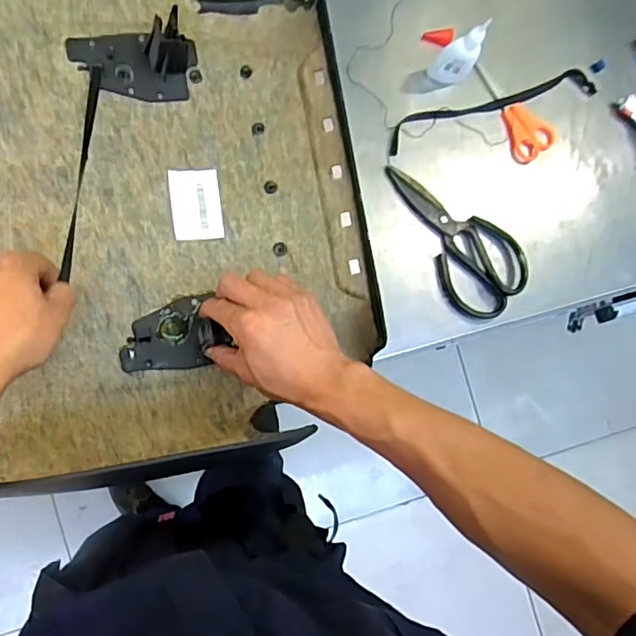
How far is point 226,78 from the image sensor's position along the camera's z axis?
1.917ft

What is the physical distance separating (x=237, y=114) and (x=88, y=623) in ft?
1.609

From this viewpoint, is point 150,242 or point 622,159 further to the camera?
point 622,159

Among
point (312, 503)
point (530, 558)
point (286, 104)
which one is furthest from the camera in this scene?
point (312, 503)

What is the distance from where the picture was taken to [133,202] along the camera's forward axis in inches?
20.55

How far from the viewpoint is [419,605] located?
143.6cm

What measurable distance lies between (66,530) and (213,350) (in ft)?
3.267

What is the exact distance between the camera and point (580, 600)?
33.3cm

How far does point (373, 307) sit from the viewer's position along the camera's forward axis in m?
0.563

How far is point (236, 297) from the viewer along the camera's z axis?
0.458 metres

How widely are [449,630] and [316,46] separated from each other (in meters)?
1.393

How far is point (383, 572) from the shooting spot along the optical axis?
1472 millimetres

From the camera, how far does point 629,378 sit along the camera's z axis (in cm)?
182.5

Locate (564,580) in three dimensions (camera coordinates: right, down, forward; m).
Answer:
(0.145, 0.160, 0.336)

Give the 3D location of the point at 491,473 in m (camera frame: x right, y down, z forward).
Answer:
(0.112, 0.107, 0.375)

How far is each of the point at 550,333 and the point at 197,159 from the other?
141.0 centimetres

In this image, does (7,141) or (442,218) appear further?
(442,218)

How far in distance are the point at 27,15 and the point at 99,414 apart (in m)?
0.371

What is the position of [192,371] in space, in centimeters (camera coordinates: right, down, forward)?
(-12.5, 5.4, 51.7)

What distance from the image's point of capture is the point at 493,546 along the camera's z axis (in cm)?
36.3

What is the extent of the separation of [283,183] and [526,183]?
30.0 cm

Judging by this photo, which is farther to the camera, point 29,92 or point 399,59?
point 399,59

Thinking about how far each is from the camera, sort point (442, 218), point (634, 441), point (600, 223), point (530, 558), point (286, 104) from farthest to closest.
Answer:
point (634, 441) → point (600, 223) → point (442, 218) → point (286, 104) → point (530, 558)
